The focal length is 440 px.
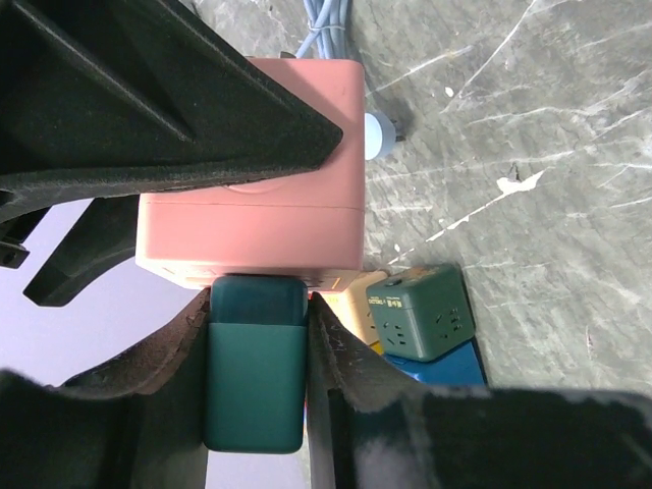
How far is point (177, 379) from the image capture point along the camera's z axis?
3.08 inches

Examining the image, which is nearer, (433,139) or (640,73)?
(640,73)

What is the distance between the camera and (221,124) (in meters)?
0.11

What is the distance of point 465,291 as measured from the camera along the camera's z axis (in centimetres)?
35.4

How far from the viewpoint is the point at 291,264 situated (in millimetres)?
110

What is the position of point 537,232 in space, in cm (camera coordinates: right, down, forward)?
(13.4, -0.7, 29.4)

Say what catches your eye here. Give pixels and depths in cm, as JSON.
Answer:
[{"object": "pink socket", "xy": [259, 218], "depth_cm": 11.1}, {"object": "teal plug", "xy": [256, 379], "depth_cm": 10.9}]

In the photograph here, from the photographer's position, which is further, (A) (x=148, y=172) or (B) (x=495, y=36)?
(B) (x=495, y=36)

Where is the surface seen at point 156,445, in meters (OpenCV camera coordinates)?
(-0.025, 0.030, 0.063)

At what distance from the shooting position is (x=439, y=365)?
0.33 meters

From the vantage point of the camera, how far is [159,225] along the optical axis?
0.11 metres

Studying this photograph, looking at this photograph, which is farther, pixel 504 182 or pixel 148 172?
pixel 504 182

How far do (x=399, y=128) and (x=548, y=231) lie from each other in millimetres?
146

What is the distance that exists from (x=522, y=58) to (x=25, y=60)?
0.27m

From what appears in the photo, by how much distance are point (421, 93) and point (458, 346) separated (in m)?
0.20

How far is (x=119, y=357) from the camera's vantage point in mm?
84

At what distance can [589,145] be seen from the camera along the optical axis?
0.26 m

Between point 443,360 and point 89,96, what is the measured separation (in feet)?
0.97
